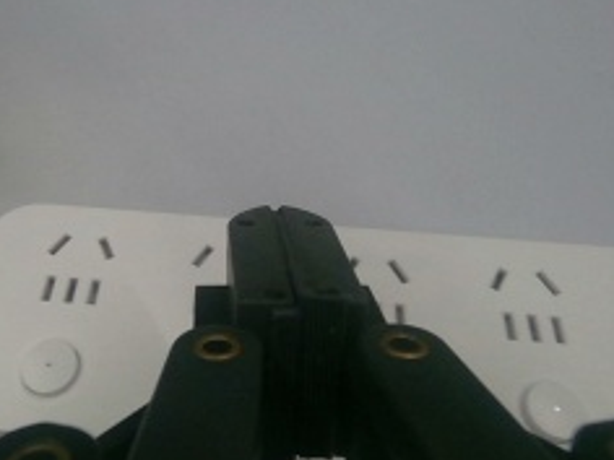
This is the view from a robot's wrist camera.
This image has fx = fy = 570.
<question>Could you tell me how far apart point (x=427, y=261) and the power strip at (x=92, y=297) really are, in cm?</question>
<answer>9.6 cm</answer>
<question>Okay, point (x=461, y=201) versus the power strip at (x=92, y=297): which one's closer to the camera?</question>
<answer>The power strip at (x=92, y=297)</answer>
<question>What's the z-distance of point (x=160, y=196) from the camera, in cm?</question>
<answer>20.7 cm</answer>
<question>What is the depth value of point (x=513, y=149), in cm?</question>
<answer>24.4 cm</answer>
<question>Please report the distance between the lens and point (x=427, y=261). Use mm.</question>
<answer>170 mm</answer>
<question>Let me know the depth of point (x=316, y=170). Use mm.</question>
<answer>225 mm</answer>
